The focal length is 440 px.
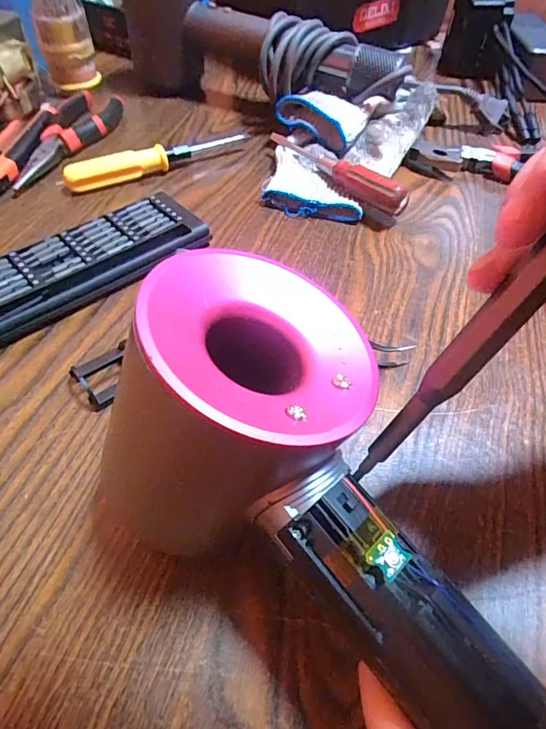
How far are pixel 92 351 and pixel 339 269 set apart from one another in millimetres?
173

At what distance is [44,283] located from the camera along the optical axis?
269mm

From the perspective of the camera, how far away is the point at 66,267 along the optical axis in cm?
27.9

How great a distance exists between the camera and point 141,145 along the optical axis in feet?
1.34

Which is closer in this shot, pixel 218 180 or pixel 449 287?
pixel 449 287

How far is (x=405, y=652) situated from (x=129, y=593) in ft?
0.37

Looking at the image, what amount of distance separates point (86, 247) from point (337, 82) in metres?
0.28

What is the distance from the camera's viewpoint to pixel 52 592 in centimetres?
18.0

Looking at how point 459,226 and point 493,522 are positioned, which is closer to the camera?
point 493,522

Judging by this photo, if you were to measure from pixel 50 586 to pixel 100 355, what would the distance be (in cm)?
11.9

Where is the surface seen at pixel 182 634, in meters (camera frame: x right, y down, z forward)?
(-0.036, 0.106, 0.174)

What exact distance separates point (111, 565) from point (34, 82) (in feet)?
1.38

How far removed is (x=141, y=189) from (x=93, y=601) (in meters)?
0.30

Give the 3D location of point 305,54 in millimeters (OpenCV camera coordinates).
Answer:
(28, -269, 385)

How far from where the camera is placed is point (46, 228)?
0.33 meters

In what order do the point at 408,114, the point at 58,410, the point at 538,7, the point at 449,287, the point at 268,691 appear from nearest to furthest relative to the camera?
the point at 268,691 → the point at 58,410 → the point at 449,287 → the point at 408,114 → the point at 538,7

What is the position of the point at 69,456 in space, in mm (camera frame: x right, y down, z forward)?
(-100, 45, 216)

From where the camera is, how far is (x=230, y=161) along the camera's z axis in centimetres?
39.7

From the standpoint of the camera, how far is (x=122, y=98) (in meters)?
0.46

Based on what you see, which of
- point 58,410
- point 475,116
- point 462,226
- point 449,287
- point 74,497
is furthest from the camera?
point 475,116

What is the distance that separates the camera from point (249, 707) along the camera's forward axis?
161 mm

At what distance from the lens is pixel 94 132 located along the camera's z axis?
39.4 cm

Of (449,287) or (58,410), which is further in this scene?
(449,287)
